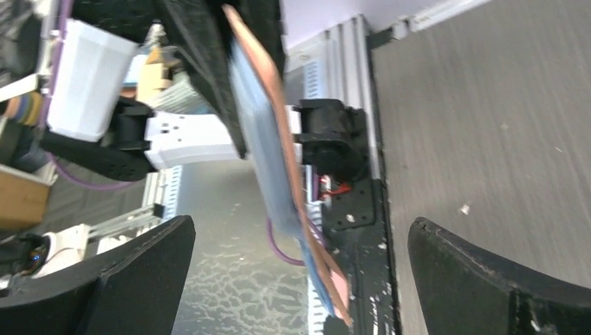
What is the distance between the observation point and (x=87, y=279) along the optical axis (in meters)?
0.08

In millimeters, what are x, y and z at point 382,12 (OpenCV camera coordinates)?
(165, -291, 706)

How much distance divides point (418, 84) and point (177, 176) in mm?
549

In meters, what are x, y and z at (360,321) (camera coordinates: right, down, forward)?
(0.087, 0.204, 0.488)

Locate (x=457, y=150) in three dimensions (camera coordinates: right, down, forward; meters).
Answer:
(0.221, -0.023, 0.503)

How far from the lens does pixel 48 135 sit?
1.324ft

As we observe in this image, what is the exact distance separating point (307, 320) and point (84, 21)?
0.45 metres

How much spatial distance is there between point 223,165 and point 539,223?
0.56m

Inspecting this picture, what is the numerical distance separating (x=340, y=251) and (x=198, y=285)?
11.64 inches

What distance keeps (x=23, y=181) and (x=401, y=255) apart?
142.34 inches

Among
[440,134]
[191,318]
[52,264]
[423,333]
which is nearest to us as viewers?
[423,333]

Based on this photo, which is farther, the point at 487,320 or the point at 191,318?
the point at 191,318

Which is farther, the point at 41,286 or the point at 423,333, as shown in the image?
the point at 423,333

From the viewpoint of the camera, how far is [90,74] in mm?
350

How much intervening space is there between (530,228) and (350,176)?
237 mm

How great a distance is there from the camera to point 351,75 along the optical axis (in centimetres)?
66.6

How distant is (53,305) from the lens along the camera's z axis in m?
0.07

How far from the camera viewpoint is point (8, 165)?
10.609 ft

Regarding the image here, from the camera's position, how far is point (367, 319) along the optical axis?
0.48 m

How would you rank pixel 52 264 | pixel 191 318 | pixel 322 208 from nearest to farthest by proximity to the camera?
pixel 322 208 → pixel 191 318 → pixel 52 264

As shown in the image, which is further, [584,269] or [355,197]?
[355,197]

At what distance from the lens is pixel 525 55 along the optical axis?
498mm

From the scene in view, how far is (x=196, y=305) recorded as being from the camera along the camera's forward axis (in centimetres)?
66.7
